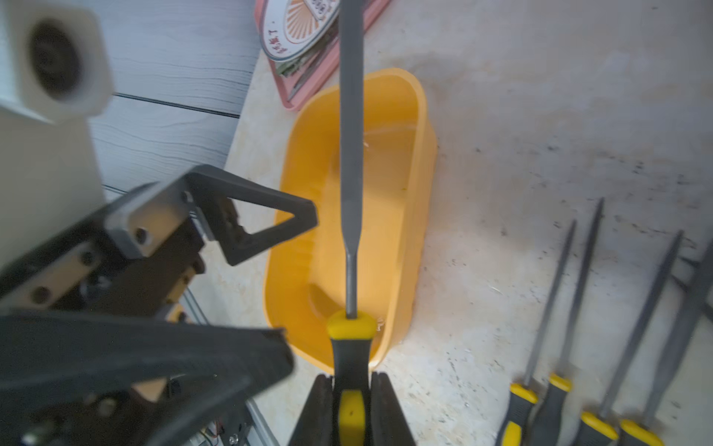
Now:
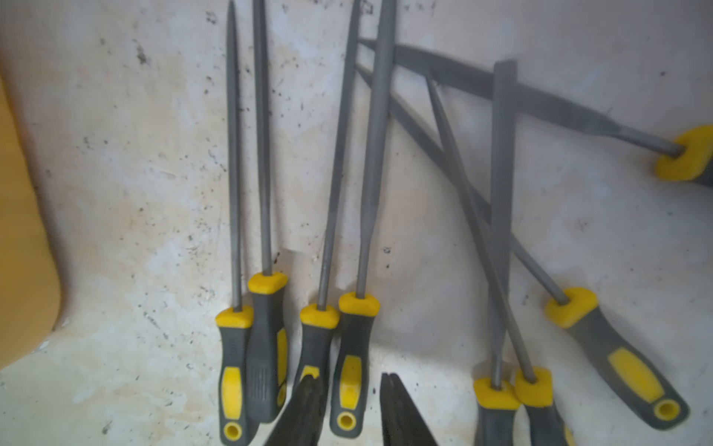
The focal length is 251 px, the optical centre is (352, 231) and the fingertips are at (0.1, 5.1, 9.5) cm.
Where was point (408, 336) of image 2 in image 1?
out of view
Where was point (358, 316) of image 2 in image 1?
[640, 442]
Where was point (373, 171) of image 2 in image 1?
[675, 345]
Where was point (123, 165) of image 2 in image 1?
[469, 278]
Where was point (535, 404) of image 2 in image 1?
out of view
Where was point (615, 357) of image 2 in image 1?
out of view
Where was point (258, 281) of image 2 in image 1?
[558, 379]
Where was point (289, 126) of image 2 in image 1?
[599, 292]
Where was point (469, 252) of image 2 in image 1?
out of view
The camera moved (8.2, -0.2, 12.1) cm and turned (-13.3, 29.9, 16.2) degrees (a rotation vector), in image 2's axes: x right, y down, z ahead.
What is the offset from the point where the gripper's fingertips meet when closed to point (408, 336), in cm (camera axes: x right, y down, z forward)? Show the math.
Match in image 1: out of view, so can't triangulate
Estimated depth: about 11.0 cm
Right of the camera: about 2.5 cm
Down from the camera: about 4.3 cm
From the fingertips = (right, down, depth) - fingertips = (2.5, 4.3, 11.0) - (0.1, 5.1, 9.5) = (2.4, -0.8, 1.5) cm
Between the fingers? no
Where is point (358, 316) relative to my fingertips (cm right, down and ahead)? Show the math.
Match in image 1: (640, 442)
Lens distortion: small
With the camera's turn undone = (640, 442) rotated by (13.3, -29.9, -16.2) degrees = (447, 273)
Parallax in x = 447 - 358 = 89 px
Pixels from centre = 447 - 352 = 95 px
Depth = (focal length * move right - pixels from centre * move ahead) / parallax = (251 * 8.2 - 95 * 12.1) / 89 = (2058.2 - 1149.5) / 89 = 908.7 / 89 = 10.2 cm
Right of the camera: about 0.3 cm
Down from the camera: about 3.2 cm
From the fingertips = (right, down, depth) - fingertips = (0.3, 3.2, 10.2) - (0.1, 5.1, 9.5) = (0.2, -1.9, 0.7) cm
Between the fingers? maybe
